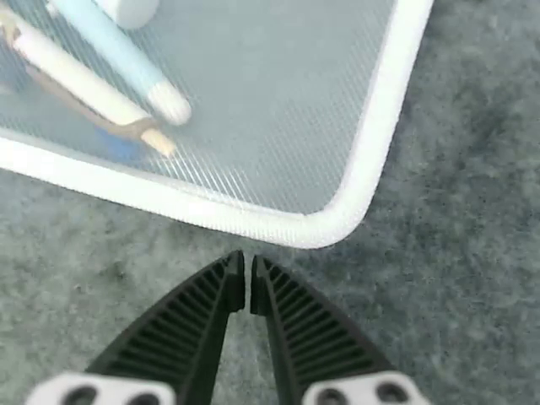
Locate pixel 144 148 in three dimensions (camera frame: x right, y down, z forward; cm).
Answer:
(-4.7, -1.9, 13.5)

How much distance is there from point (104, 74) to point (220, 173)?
5.6 cm

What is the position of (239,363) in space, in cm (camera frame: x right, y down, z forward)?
(-1.4, 5.8, 13.8)

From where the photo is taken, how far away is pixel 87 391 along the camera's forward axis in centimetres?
6.8

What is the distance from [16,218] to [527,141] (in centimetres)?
19.8

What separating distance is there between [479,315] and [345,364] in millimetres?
78

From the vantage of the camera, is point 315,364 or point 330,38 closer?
point 315,364

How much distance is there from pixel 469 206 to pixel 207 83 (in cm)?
10.7

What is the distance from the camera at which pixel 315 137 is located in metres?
0.137

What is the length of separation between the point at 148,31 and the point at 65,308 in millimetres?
109

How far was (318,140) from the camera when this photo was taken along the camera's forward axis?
137 millimetres

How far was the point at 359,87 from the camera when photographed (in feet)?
0.469

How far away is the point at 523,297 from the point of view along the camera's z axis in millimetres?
136

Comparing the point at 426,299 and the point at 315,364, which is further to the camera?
the point at 426,299

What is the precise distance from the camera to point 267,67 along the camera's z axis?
0.143 m

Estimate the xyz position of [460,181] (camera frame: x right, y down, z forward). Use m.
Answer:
(0.069, -0.008, 0.144)

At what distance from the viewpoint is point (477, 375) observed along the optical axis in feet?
0.438

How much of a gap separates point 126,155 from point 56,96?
0.113 ft

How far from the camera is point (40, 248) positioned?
0.474 ft

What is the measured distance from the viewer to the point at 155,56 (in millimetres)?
142
